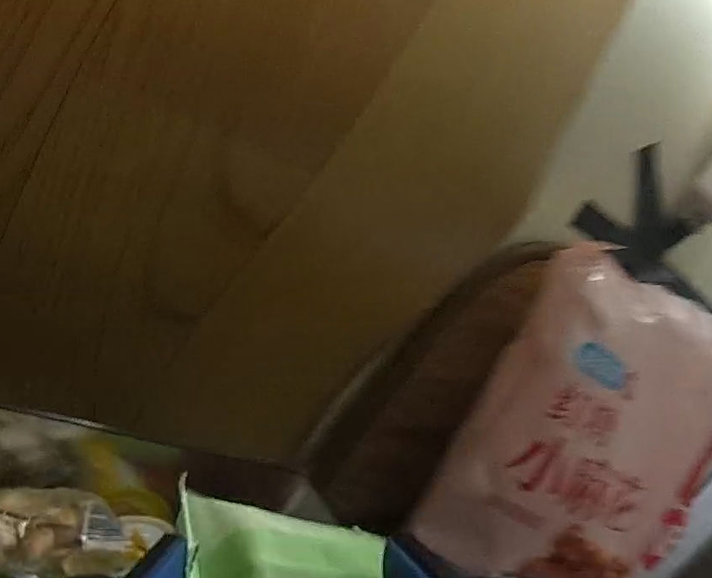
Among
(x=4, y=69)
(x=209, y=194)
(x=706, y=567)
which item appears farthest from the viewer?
(x=706, y=567)

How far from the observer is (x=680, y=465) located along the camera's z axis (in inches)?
13.39

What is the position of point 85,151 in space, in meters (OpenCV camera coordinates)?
(-0.087, -0.048, 0.192)

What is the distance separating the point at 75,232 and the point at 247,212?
63 millimetres

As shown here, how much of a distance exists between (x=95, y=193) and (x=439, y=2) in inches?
5.42

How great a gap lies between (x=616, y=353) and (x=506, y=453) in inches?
3.00

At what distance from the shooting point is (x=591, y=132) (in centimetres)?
31.0

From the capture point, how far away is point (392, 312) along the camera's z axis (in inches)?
11.40

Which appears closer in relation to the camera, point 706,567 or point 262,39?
point 262,39

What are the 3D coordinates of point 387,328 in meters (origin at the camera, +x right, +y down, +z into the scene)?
(0.015, 0.018, 0.298)

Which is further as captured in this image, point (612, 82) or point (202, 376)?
point (612, 82)

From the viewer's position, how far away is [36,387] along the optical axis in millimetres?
235

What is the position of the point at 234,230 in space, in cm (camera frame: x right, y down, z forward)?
(-4.5, -2.2, 23.2)

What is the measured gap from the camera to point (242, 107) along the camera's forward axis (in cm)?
20.5

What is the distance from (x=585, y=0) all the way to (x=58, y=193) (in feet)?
0.724

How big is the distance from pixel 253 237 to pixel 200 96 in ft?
0.199

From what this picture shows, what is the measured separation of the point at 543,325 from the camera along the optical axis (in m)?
0.296

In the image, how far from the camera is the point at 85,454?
215mm

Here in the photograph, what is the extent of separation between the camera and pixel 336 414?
334mm

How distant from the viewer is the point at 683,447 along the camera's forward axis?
1.105 ft

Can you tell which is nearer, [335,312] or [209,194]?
[209,194]

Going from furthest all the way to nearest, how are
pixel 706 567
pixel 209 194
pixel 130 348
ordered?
1. pixel 706 567
2. pixel 130 348
3. pixel 209 194

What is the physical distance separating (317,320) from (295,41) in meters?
0.123
